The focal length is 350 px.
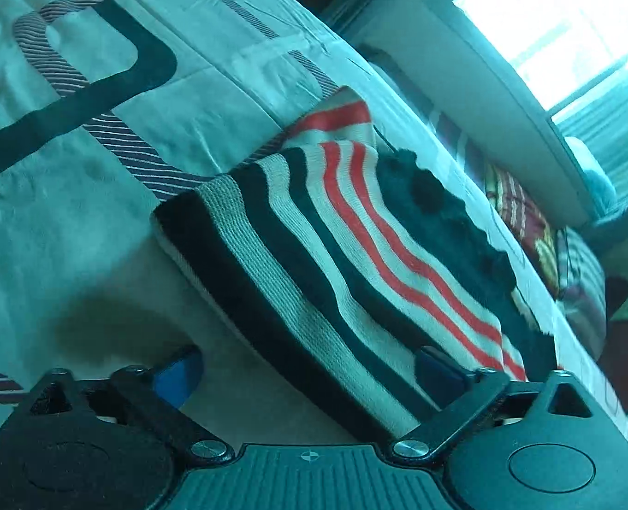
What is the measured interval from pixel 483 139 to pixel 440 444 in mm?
1947

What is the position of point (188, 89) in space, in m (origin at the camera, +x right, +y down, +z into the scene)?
(-0.087, -0.117, 0.211)

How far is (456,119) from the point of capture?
164.9 centimetres

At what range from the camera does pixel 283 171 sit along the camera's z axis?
0.17 meters

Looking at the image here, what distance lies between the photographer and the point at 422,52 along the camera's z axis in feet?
4.92

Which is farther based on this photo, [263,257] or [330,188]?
[330,188]

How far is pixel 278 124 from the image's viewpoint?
0.823 feet

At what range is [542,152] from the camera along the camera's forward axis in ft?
5.10

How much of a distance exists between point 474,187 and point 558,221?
176.2 centimetres

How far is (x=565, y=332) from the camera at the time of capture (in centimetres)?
49.9

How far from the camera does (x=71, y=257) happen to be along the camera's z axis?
0.12 m

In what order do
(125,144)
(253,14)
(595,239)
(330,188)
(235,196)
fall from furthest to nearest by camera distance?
(595,239)
(253,14)
(330,188)
(125,144)
(235,196)

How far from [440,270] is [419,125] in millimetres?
265

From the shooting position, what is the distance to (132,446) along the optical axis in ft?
0.18

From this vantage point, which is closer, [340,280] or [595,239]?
[340,280]

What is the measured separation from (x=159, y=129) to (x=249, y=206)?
92mm

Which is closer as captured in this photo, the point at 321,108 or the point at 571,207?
the point at 321,108

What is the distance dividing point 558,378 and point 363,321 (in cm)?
10.7

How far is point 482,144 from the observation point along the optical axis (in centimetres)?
167.0

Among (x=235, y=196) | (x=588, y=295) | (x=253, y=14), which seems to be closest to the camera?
(x=235, y=196)

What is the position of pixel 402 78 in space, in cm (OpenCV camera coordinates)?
(43.2, -87.2, 150.2)

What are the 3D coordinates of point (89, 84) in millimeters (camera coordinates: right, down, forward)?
(-139, -108, 162)

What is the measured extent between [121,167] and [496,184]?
1.61 m
